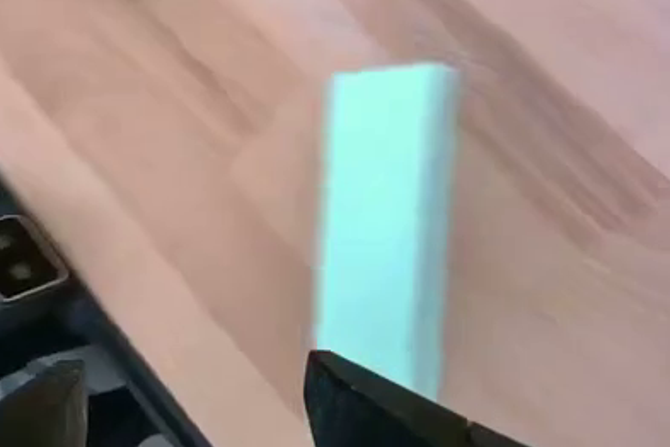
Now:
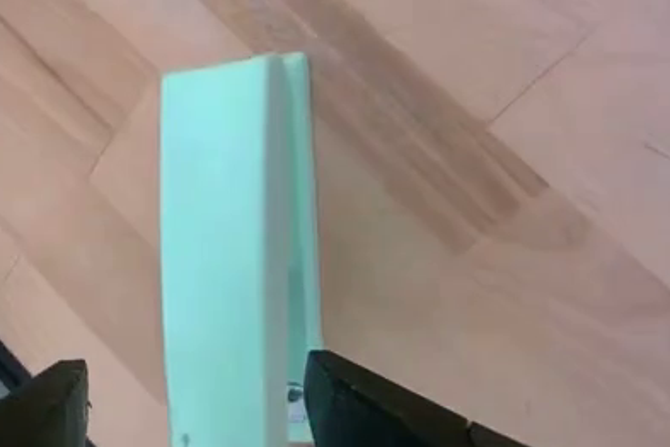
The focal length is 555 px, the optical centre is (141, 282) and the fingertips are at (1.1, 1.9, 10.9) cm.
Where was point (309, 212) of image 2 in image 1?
[446, 210]
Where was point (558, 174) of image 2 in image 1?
out of view
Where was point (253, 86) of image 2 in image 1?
[417, 93]
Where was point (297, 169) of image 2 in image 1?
[442, 171]
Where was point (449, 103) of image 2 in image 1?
[592, 121]
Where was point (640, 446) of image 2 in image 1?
out of view
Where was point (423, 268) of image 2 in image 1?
[549, 263]
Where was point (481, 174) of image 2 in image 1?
[615, 182]
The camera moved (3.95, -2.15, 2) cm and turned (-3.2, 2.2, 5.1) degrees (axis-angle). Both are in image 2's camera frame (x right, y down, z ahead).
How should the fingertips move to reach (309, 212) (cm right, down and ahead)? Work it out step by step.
Match in image 1: (446, 210)
Lens distortion: small
With the camera's turn undone = (446, 210) rotated by (3.2, -2.2, -5.1) degrees = (413, 154)
Parallax in x = 413 - 309 = 104 px
Pixels from centre = 413 - 141 = 272 px
Depth = (focal length × move right - pixels from centre × move ahead) / parallax = (555 × 3.95 - 272 × 2) / 104 = (2192.25 - 544) / 104 = 1648.25 / 104 = 15.8 cm
Right of the camera = (x - centre x) × depth / focal length = (309 - 141) × 15.8 / 555 = 4.8 cm
Down from the camera = (y - centre y) × depth / focal length = (212 - 282) × 15.8 / 555 = -2.0 cm
Offset = (right, down, depth) - fingertips = (4.8, -2.0, 15.8) - (1.1, 1.9, 10.9) = (3.7, -3.9, 4.9) cm
Between the fingers? no
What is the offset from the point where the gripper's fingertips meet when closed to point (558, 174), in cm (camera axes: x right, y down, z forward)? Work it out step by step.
Match in image 1: out of view, so can't triangulate
Depth ≈ 13.1 cm
Right of the camera ≈ 10.0 cm
Down from the camera ≈ -2.6 cm
Offset = (right, down, depth) - fingertips = (10.0, -2.6, 13.1) - (1.1, 1.9, 10.9) = (8.9, -4.5, 2.2) cm
Between the fingers? no
